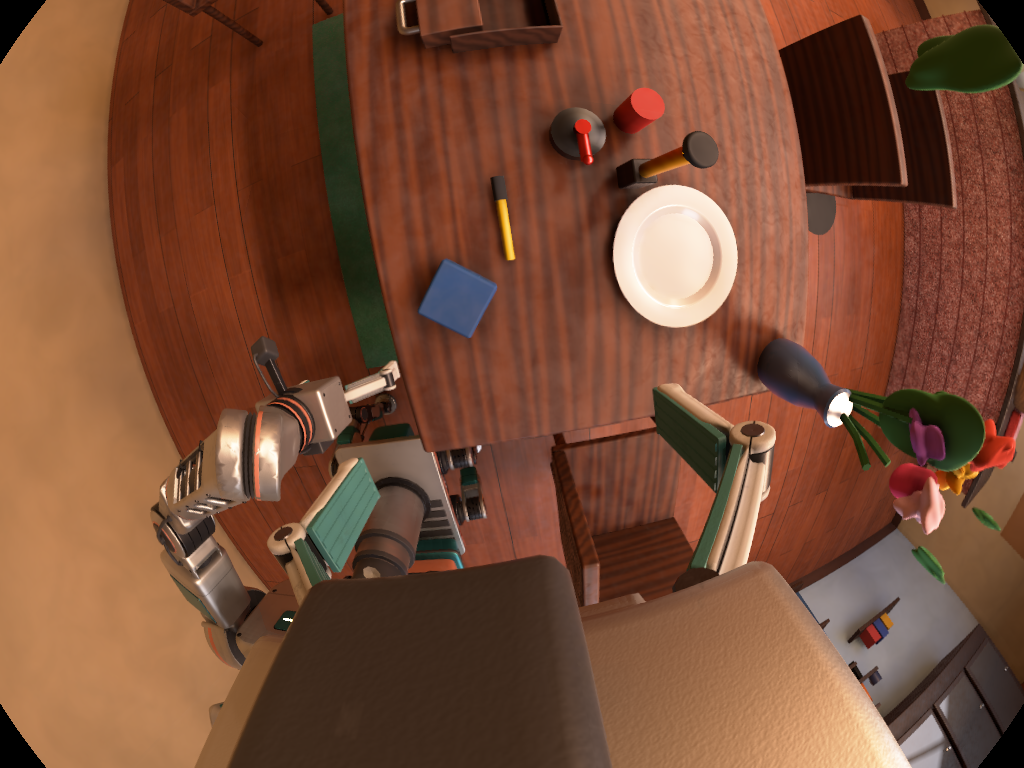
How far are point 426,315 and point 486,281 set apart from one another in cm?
11.2

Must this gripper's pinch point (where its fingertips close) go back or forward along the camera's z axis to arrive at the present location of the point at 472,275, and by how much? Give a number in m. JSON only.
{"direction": "forward", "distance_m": 0.383}

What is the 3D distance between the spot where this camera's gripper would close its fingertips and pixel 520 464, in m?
1.534

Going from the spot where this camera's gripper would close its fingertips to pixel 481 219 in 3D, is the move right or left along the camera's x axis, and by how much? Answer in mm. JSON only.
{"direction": "left", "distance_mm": 48}

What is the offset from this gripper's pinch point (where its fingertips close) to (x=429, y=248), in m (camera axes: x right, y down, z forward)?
(-0.135, -0.254, 0.394)

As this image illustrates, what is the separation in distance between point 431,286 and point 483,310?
9.2 cm

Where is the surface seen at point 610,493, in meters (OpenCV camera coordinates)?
(0.330, 0.367, 1.151)

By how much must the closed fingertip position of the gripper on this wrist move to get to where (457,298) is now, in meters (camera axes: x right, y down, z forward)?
(-0.085, -0.166, 0.395)

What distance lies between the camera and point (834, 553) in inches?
94.33

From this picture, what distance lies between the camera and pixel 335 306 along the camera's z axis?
134.1 centimetres

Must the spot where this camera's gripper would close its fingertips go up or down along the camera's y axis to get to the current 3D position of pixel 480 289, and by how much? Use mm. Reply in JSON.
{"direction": "up", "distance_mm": 180}

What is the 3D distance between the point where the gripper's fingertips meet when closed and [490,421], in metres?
0.524

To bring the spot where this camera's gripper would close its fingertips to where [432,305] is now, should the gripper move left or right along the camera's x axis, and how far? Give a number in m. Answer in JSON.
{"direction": "left", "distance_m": 0.126}

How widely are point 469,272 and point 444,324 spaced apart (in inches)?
3.70

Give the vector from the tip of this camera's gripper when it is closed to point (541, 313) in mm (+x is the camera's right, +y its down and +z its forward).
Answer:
(52, -151, 446)

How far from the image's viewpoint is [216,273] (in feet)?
4.032

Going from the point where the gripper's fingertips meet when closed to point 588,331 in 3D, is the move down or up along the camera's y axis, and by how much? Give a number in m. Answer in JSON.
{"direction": "up", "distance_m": 0.123}

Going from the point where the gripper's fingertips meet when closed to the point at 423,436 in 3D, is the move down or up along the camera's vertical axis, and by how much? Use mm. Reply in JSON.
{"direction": "down", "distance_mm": 73}

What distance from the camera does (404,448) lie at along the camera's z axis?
3.163ft

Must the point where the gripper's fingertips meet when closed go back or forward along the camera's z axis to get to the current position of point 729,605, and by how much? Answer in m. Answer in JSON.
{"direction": "back", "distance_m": 0.132}
